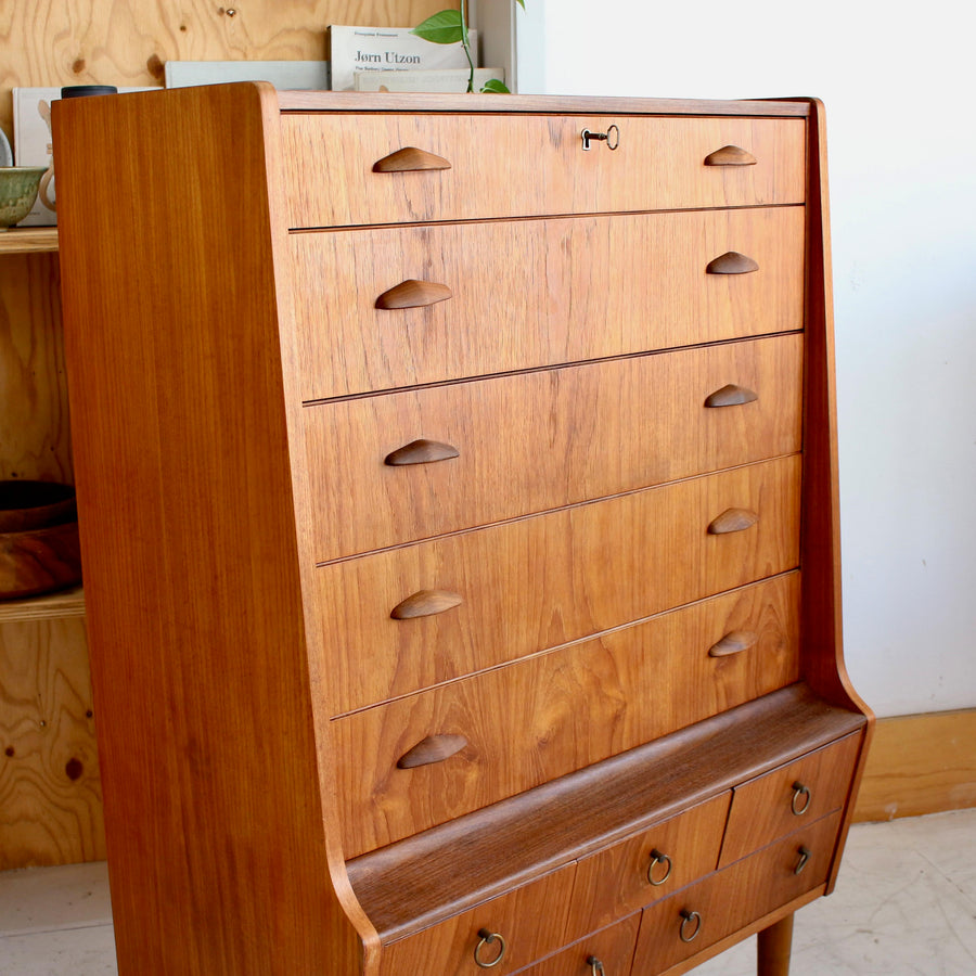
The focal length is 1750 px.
Prompt: What is the distance between the camera and the cabinet side panel at (822, 478)?
A. 2.4 m
B. 1.5 m
Response: A

Prompt: What is the depth value of the lower drawer section at (557, 711)?
A. 2.2 m
B. 1.1 m
C. 0.2 m
D. 0.5 m
Response: A

Prompt: Identify whichever of the carved wooden drawer pull at (410, 161) and the book at (387, 52) lies farther from the camera.
A. the carved wooden drawer pull
B. the book
Response: B

